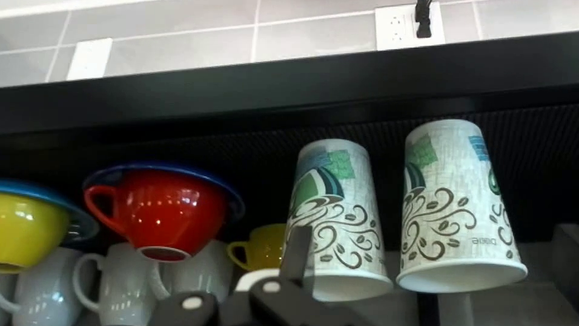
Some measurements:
Question: How far off is the yellow cup at pixel (13, 226) from the red cup at pixel (174, 211)? Give it in cm. Format: JSON
Answer: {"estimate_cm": 14.5}

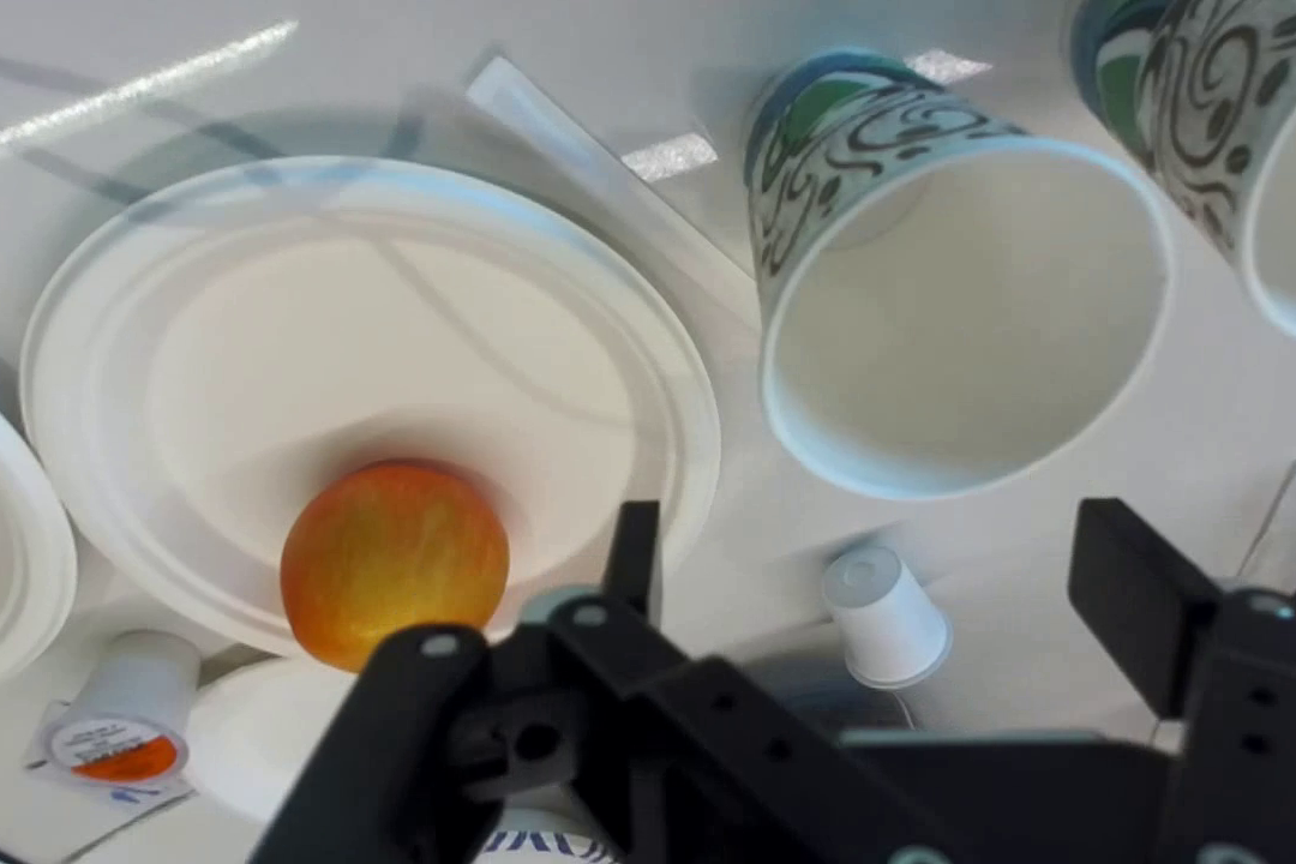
Question: How far off is the orange-red fruit at pixel (395, 564) from the plate at pixel (238, 324)? Give it in cm. Format: JSON
Answer: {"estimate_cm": 9.1}

